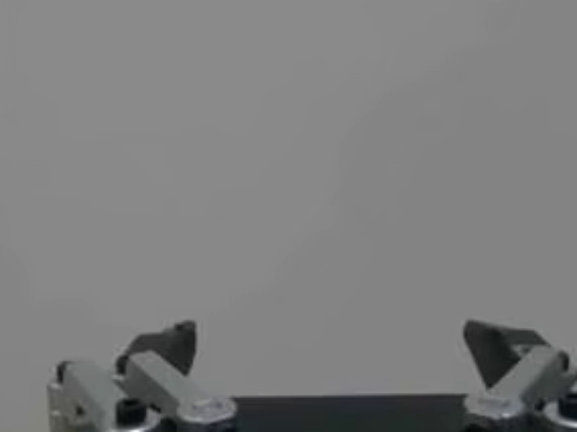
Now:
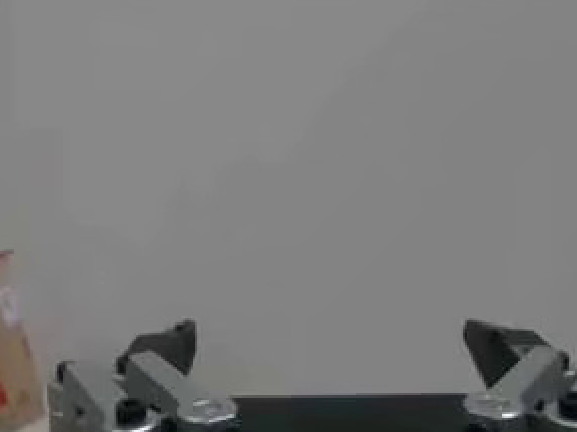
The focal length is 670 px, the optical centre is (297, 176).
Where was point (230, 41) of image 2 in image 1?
[166, 212]
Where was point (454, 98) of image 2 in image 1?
[394, 200]
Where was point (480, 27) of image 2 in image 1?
[396, 126]
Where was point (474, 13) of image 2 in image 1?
[386, 115]
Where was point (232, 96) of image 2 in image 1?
[183, 263]
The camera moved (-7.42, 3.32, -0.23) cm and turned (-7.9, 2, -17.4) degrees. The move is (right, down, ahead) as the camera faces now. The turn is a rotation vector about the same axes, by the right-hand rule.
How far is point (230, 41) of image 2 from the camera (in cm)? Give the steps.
In image 1: (166, 212)
Lens distortion: small
With the camera's turn undone = (166, 212) rotated by (7.9, -2, 17.4) degrees = (150, 76)
Shift in x = 150 - 230 = -80 px
Pixels from centre = 150 - 297 = -147 px
Depth = (focal length * move right - pixels from centre * move ahead) / shift = (670 * (-7.42) - (-147) * (-0.23)) / (-80) = (-4971.4 - 33.81) / (-80) = -5005.21 / (-80) = 62.6 cm
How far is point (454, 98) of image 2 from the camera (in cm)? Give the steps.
In image 1: (394, 200)
Lens distortion: small
With the camera's turn undone = (394, 200) rotated by (7.9, -2, 17.4) degrees = (373, 133)
Shift in x = 373 - 454 = -81 px
Pixels from centre = 373 - 297 = 76 px
Depth = (focal length * move right - pixels from centre * move ahead) / shift = (670 * (-7.42) - 76 * (-0.23)) / (-81) = (-4971.4 - (-17.48)) / (-81) = -4953.92 / (-81) = 61.2 cm
